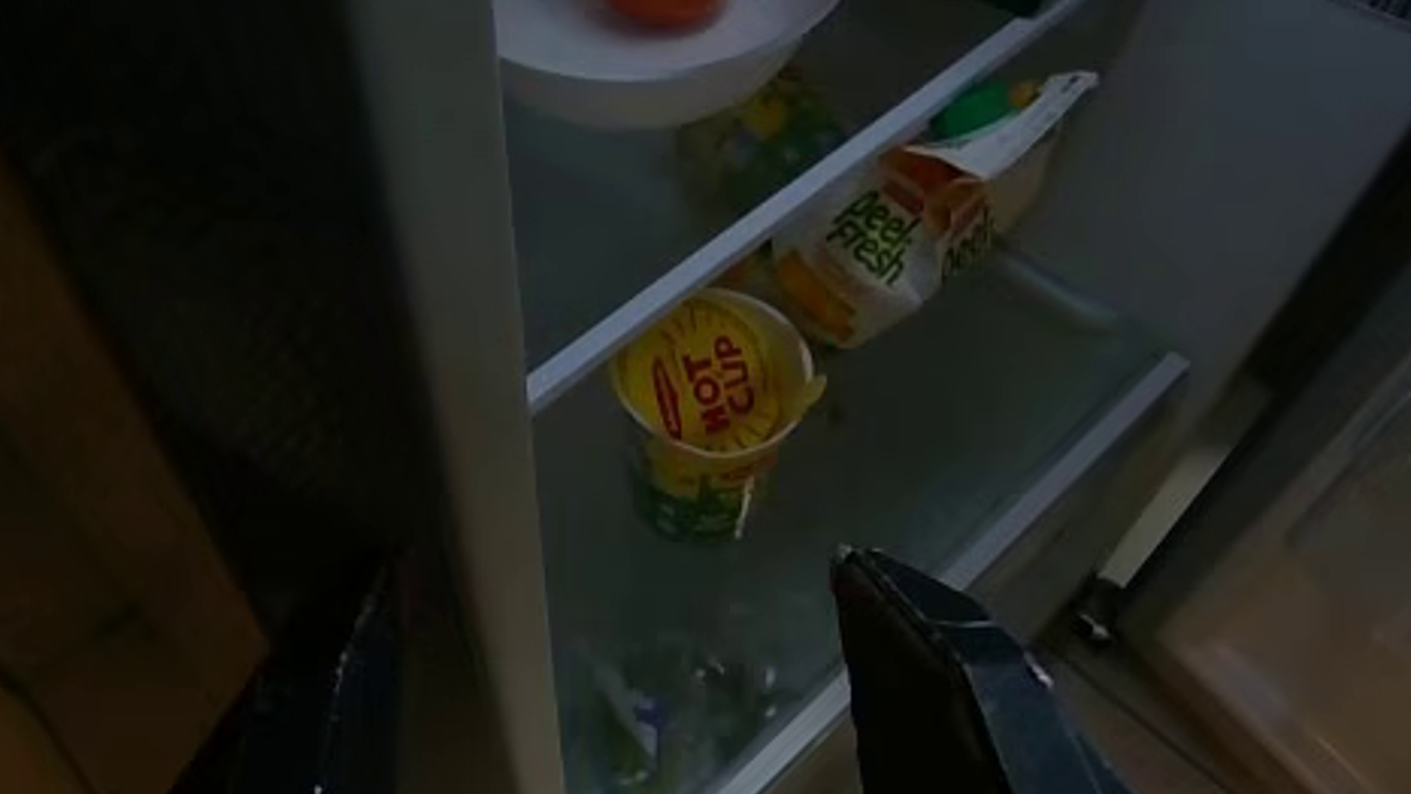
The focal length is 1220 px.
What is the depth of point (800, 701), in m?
0.589
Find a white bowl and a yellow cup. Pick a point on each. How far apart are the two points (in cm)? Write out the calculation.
White bowl: pixel (579, 65), depth ≈ 42.5 cm
Yellow cup: pixel (713, 383), depth ≈ 57.2 cm
Gap in the image plane ≈ 12.3 cm
Depth gap = 57.2 - 42.5 = 14.7 cm
Distance = sqrt(gap in the image plane^2 + depth gap^2) = sqrt(12.3^2 + 14.7^2) = 19.2 cm
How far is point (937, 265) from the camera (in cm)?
50.7
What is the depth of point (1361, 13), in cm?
50.0
